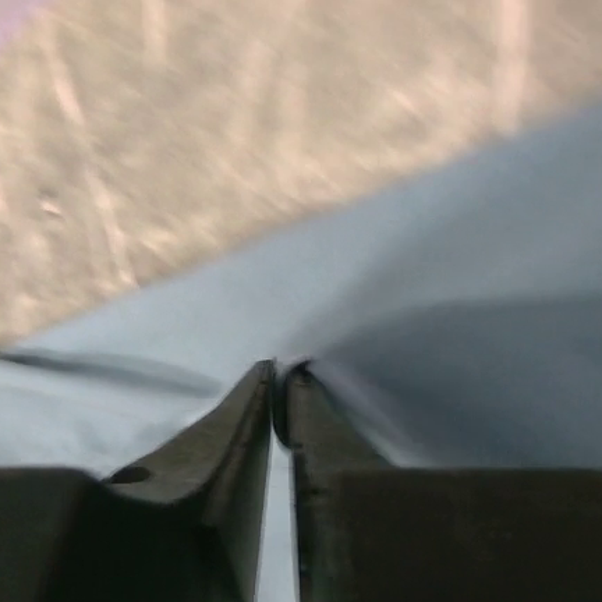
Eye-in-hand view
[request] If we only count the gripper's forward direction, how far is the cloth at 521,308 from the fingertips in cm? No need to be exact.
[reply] approximately 2 centimetres
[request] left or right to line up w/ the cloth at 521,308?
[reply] right
